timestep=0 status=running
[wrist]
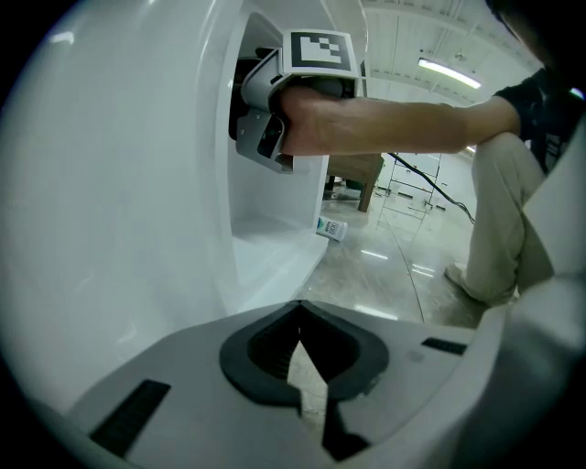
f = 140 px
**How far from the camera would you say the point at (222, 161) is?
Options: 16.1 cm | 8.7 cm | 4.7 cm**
8.7 cm

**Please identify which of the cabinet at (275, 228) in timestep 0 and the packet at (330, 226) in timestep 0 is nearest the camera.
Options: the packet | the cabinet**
the cabinet

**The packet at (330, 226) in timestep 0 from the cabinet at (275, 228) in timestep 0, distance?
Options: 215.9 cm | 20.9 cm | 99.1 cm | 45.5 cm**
20.9 cm

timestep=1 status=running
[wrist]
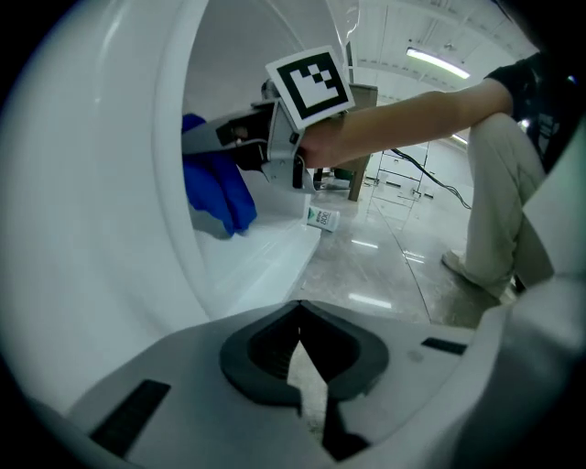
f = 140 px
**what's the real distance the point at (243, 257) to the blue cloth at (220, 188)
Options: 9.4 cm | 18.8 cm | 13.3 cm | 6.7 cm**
9.4 cm

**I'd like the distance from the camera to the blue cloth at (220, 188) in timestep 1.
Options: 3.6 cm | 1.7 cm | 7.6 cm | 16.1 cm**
16.1 cm

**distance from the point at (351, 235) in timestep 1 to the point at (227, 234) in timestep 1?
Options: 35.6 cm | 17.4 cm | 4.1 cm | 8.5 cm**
35.6 cm

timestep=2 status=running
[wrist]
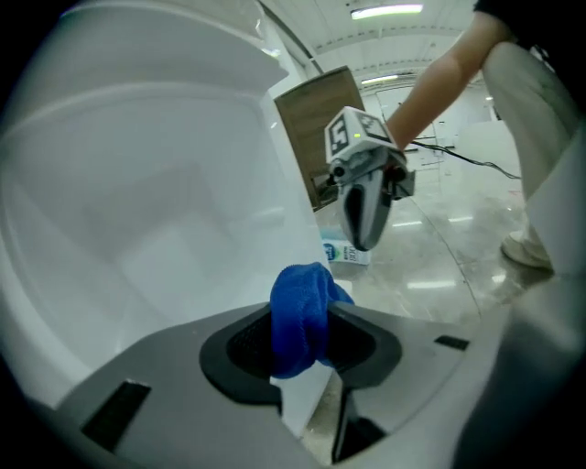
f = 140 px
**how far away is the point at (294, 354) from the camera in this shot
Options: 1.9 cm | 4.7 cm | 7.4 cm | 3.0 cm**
7.4 cm

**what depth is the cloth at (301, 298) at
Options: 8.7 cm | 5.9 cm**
8.7 cm

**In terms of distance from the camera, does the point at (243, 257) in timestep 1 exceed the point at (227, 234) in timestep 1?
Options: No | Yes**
No

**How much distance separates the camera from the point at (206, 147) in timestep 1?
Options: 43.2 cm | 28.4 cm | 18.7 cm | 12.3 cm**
12.3 cm

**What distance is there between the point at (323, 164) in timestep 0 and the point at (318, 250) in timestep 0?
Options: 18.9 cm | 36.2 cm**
18.9 cm

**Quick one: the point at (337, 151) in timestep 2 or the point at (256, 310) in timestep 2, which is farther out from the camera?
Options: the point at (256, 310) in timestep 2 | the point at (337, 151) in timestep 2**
the point at (337, 151) in timestep 2

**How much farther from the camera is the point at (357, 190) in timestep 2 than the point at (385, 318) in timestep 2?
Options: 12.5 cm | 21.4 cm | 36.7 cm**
12.5 cm

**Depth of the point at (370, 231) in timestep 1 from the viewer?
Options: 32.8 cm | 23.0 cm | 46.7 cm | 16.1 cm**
46.7 cm

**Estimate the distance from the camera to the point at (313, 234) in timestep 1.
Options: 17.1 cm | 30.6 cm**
30.6 cm

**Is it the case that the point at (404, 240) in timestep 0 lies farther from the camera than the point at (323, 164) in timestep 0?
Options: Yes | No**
Yes

